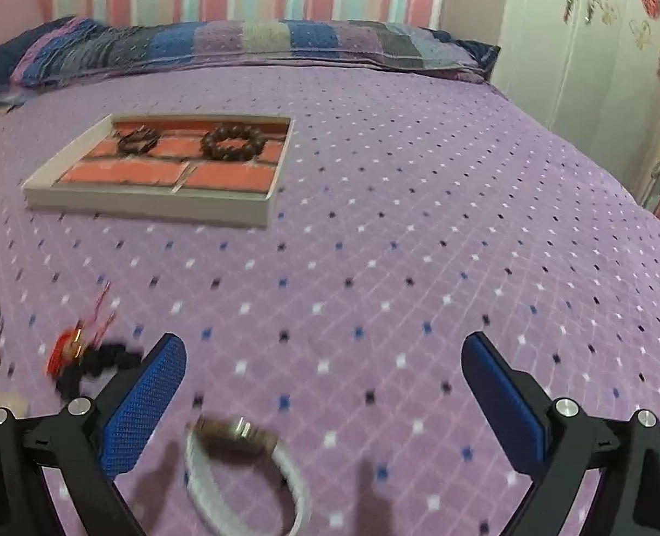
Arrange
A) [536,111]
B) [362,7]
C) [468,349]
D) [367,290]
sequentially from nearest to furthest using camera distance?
[468,349] → [367,290] → [536,111] → [362,7]

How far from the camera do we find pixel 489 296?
0.273m

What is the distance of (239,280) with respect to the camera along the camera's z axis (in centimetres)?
26.5

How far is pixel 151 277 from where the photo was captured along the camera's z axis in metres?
0.254

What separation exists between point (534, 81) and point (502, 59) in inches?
8.24

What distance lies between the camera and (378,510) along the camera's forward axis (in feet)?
0.479

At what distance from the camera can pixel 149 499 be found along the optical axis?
0.133 metres

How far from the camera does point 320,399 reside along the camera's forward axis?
19.7cm

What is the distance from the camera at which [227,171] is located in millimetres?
397

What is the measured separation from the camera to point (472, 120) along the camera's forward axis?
678 mm

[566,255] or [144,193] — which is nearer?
[144,193]

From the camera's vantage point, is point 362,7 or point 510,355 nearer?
point 510,355

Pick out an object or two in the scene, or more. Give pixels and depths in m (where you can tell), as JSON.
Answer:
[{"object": "striped pillow", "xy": [223, 40], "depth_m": 0.886}, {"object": "white wardrobe", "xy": [582, 5]}, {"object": "dark cord bracelet", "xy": [137, 139]}, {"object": "brown bead bracelet", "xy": [234, 144]}, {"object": "black scrunchie", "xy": [95, 367], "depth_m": 0.173}, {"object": "compartment tray", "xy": [146, 212], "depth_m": 0.306}]

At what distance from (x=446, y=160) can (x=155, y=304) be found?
17.49 inches

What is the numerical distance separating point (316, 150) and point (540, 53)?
129.2 cm

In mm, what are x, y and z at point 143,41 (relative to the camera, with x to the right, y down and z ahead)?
(-648, -775, 839)

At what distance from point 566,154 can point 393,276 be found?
0.662 meters

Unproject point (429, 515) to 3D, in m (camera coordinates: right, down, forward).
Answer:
(0.055, 0.137, 0.143)
